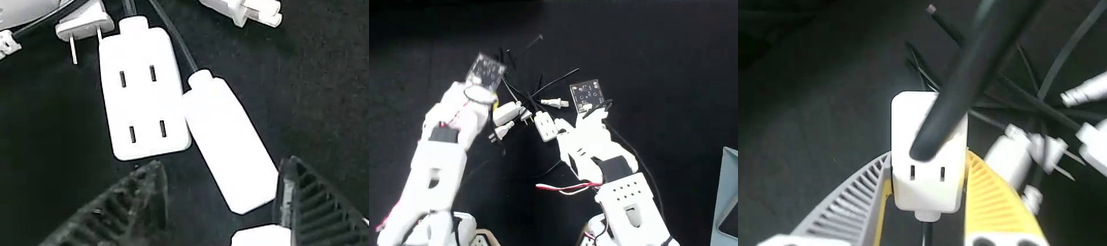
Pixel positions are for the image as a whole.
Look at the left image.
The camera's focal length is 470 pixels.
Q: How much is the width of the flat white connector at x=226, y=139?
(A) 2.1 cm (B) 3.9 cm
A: (A) 2.1 cm
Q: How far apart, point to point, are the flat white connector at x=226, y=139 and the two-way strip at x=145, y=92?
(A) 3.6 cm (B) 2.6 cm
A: (A) 3.6 cm
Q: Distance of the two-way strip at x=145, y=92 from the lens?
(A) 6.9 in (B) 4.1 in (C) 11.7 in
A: (A) 6.9 in
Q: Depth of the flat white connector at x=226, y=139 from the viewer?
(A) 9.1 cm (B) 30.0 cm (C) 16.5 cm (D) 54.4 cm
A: (C) 16.5 cm
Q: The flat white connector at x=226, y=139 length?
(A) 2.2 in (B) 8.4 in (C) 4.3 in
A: (A) 2.2 in
